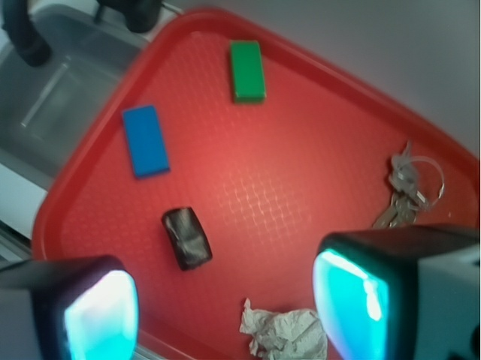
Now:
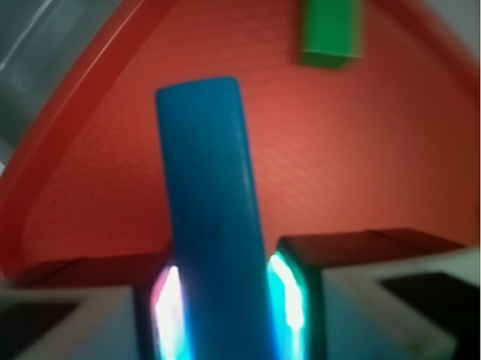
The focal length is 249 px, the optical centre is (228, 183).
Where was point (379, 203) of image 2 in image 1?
[300, 180]
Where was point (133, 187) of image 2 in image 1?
[140, 191]
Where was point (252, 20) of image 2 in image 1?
[203, 82]
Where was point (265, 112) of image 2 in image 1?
[219, 134]
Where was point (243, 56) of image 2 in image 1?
[200, 103]
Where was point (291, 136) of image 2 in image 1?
[237, 146]
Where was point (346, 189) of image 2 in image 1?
[277, 174]
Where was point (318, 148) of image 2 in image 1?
[255, 151]
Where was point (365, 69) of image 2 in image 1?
[276, 101]
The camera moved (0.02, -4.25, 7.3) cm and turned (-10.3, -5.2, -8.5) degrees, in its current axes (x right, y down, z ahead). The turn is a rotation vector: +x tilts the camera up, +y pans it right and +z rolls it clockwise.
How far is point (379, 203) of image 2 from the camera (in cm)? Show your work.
Match in image 1: (300, 180)
Lens distortion: small
With the camera's turn undone = (300, 180) rotated by (10.3, 5.2, 8.5) degrees = (330, 147)
Disparity in y = 147 - 203 = -56 px
Pixels from centre = 147 - 183 = -36 px
Depth = (focal length * move down - pixels from centre * move ahead) / disparity = (249 * (-4.25) - (-36) * 7.3) / (-56) = (-1058.25 - (-262.8)) / (-56) = -795.45 / (-56) = 14.2 cm
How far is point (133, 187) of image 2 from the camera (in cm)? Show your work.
Match in image 1: (140, 191)
Lens distortion: small
With the camera's turn undone = (140, 191) rotated by (10.3, 5.2, 8.5) degrees = (167, 135)
Disparity in y = 135 - 187 = -52 px
Pixels from centre = 135 - 183 = -48 px
Depth = (focal length * move down - pixels from centre * move ahead) / disparity = (249 * (-4.25) - (-48) * 7.3) / (-52) = (-1058.25 - (-350.4)) / (-52) = -707.85 / (-52) = 13.6 cm
